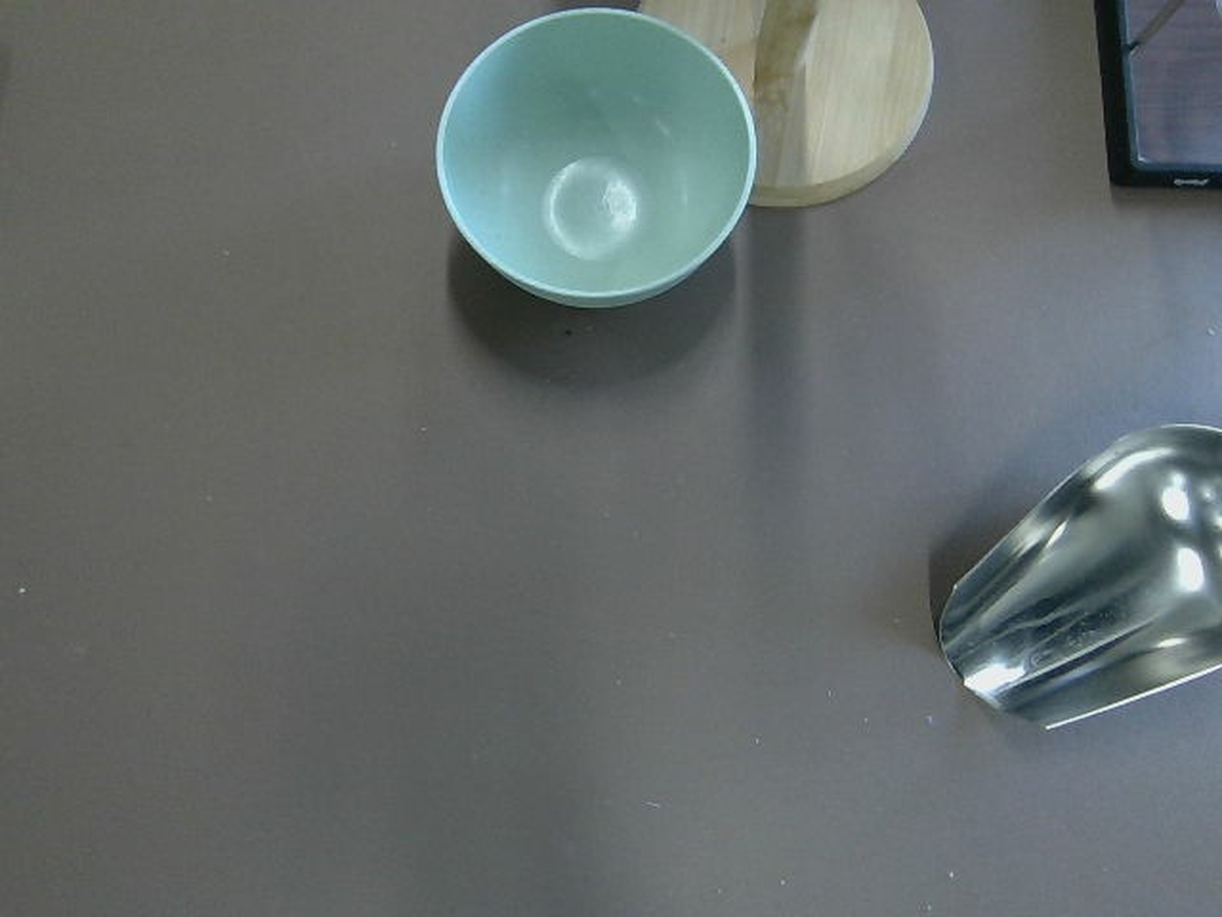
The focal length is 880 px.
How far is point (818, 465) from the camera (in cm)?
40.1
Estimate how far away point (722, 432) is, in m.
0.404
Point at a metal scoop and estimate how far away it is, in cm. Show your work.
Location: (1089, 612)
Edge pixels: (1061, 483), (1138, 697)
Span in the image = √((1138 − 1061)² + (697 − 483)²) = 227 px
True span ≈ 9.2 cm
Distance from the camera = focal length × true span / span in the image = 880 × 9.2 / 227 = 35.7 cm
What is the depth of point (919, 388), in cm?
40.7
